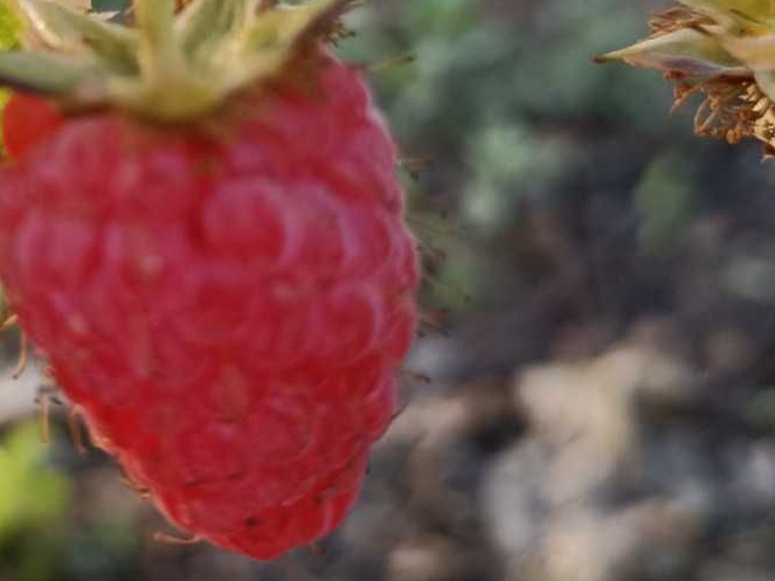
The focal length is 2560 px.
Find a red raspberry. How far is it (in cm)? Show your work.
Pixel: (219, 296)
Opposite edges: (129, 117), (333, 525)
Size in pixels = sqrt((333 - 129)**2 + (525 - 117)**2) = 456 px
Real size ~ 2.2 cm
Depth = focal length * real size / size in pixels = 2560 * 2.2 / 456 = 12.4 cm
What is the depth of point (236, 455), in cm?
12.5
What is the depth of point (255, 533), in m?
0.131
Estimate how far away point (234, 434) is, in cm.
12.4
